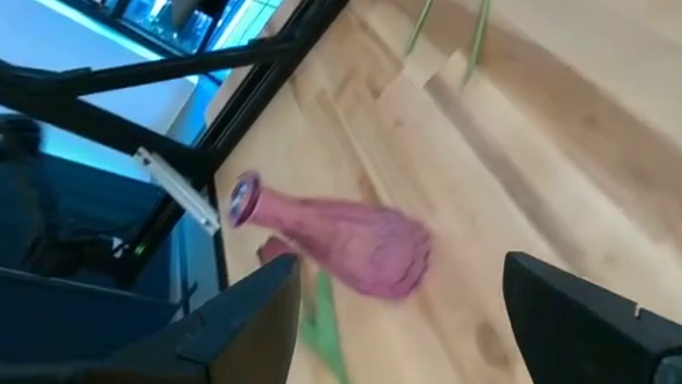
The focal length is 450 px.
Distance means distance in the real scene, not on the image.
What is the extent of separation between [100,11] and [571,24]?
2.921 meters

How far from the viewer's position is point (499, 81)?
0.334 meters

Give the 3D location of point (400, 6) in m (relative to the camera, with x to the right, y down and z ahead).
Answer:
(0.063, -0.195, 0.464)

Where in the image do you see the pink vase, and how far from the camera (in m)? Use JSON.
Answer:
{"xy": [345, 244], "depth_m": 0.296}

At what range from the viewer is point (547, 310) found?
0.082 meters

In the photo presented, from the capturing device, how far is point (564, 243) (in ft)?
0.840

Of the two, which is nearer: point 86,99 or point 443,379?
point 443,379

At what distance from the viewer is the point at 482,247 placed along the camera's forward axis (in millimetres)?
295

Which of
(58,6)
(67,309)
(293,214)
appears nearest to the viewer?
(293,214)

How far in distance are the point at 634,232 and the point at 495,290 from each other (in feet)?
0.286

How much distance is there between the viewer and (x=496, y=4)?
0.362 metres

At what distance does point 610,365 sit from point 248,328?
0.184 feet

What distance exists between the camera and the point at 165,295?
240.3cm

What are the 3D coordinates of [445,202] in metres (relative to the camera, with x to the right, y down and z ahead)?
(0.080, 0.008, 0.333)

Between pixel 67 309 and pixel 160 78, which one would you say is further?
pixel 67 309

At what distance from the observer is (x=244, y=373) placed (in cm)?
7.1

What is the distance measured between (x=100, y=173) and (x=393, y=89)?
2742mm

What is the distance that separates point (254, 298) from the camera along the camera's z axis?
0.080 meters
